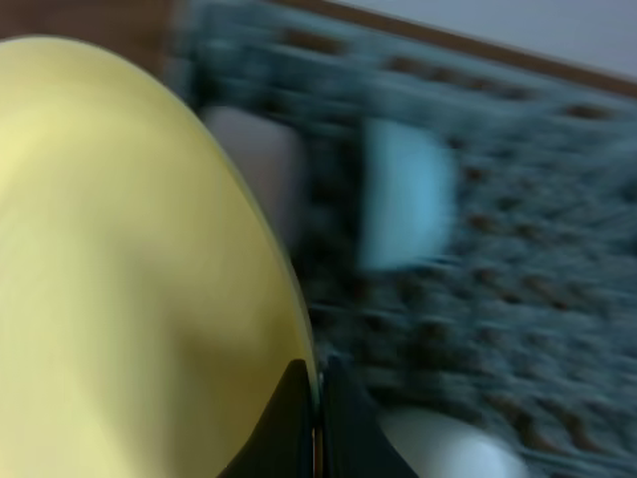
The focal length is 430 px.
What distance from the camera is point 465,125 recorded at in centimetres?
44.7

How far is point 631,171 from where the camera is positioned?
491 mm

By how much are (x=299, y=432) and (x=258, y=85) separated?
36.4cm

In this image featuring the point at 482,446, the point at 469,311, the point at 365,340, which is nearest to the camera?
the point at 482,446

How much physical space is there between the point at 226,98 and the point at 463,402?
1.109 feet

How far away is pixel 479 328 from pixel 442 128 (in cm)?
20.2

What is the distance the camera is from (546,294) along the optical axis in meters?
0.432

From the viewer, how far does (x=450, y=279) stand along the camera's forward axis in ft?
1.332

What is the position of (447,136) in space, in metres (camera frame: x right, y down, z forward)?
(0.134, -0.106, 0.448)

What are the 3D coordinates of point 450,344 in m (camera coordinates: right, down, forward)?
(0.118, 0.094, 0.388)

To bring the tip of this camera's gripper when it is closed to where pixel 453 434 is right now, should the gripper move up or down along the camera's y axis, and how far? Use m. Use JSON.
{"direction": "down", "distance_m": 0.089}

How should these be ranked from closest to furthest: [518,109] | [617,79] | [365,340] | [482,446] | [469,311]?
[482,446]
[365,340]
[469,311]
[518,109]
[617,79]

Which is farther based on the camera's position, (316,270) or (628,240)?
(628,240)

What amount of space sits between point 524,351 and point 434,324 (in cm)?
9.6

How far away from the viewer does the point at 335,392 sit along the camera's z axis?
0.262 ft

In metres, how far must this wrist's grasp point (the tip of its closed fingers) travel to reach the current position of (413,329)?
0.302

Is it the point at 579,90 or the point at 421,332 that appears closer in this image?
the point at 421,332

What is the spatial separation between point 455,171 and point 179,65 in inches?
11.06

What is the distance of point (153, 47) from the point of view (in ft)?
1.328

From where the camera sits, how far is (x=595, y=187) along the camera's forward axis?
1.564ft

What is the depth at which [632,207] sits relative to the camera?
487 mm

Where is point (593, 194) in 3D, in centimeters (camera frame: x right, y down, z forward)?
(30.1, -4.9, 47.5)

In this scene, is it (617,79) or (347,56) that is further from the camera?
(617,79)

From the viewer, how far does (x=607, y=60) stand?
561 millimetres

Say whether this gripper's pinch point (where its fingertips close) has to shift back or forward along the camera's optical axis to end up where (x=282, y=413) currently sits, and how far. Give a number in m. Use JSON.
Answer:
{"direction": "back", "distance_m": 0.023}

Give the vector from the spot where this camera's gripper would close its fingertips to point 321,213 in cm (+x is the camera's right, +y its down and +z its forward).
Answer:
(0.5, -5.7, 28.9)

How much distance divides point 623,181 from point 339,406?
21.39 inches
